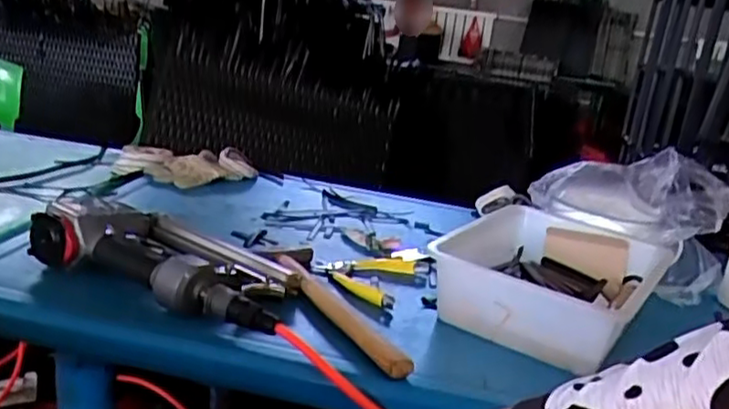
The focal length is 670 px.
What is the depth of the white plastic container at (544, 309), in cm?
74.4
